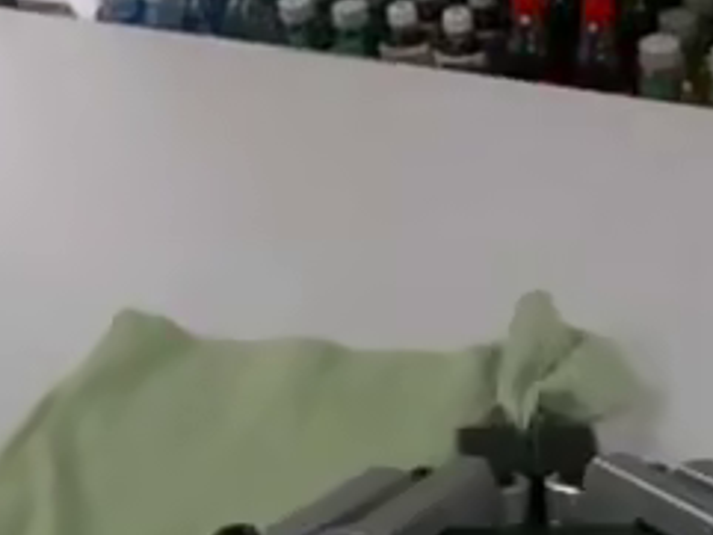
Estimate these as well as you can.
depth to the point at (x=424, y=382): 0.27 m
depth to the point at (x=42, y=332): 0.30 m
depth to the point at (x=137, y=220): 0.34 m
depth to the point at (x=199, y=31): 1.21 m
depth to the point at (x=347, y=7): 1.08 m
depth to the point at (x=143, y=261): 0.32 m
